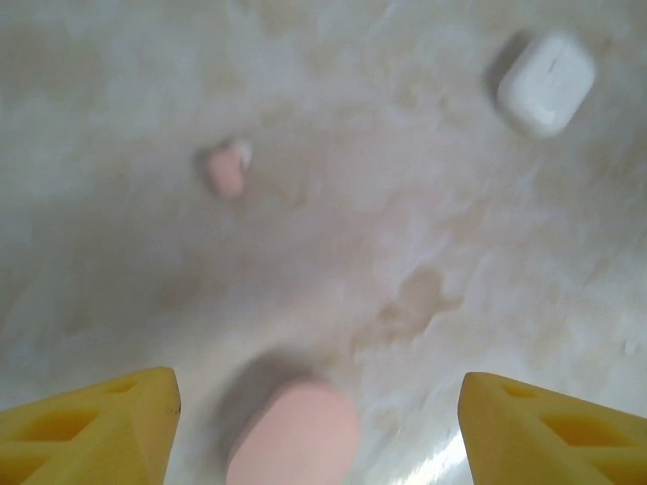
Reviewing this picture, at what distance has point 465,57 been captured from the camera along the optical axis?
0.230 metres

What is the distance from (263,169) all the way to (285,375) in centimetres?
9.8

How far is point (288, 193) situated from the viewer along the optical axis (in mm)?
195

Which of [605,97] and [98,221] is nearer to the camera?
[98,221]

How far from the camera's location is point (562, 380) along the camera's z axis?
207 millimetres

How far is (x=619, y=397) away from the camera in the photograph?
21.2 centimetres

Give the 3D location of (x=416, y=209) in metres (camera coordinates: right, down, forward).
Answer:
(0.052, -0.019, 0.207)

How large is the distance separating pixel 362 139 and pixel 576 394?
0.175 meters

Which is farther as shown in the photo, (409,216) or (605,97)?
(605,97)

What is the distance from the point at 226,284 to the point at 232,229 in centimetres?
2.6

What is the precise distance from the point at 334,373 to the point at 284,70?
0.154m

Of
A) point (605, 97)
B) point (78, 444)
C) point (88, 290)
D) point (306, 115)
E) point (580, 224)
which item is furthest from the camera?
point (605, 97)

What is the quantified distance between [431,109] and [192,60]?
0.128m

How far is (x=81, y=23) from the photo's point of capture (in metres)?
0.188

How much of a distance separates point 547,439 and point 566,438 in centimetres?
1.2

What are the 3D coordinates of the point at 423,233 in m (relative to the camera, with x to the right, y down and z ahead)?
(0.055, -0.006, 0.206)

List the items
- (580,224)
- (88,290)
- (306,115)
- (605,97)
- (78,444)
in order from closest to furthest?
(78,444), (88,290), (306,115), (580,224), (605,97)

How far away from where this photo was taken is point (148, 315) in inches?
6.78

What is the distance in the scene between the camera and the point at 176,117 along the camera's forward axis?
19.0cm

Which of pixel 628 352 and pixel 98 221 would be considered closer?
pixel 98 221

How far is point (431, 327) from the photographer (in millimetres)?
198

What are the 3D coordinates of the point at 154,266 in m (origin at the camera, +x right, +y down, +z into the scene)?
(-0.072, 0.009, 0.176)

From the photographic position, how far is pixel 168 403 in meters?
0.087
